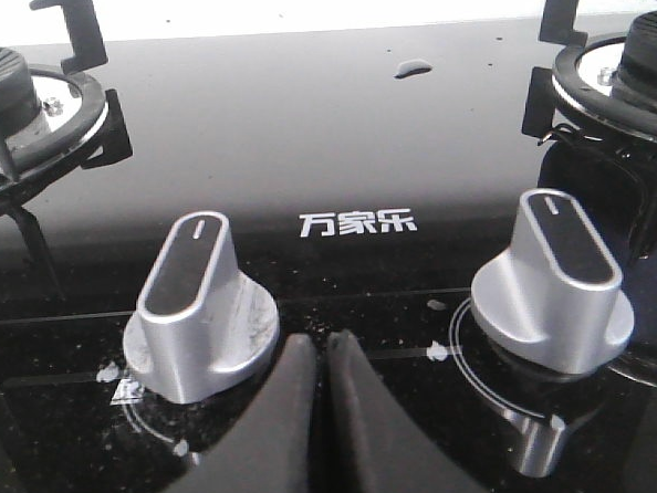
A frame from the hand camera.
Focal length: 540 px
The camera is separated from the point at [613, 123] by 28 cm.
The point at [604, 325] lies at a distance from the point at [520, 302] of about 2 cm.
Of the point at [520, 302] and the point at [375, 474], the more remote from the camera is the point at [520, 302].
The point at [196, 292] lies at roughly 13 cm from the camera.
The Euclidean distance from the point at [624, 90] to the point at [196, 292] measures 27 cm.
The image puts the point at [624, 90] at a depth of 29 cm.
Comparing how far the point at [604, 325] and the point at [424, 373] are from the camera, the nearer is the point at [604, 325].
